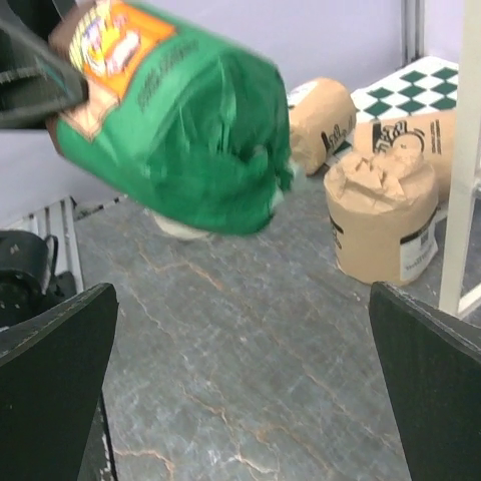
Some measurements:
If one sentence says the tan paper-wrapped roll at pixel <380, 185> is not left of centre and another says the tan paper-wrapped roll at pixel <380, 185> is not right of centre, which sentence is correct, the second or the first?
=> the first
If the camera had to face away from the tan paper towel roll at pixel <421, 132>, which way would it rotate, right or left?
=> left
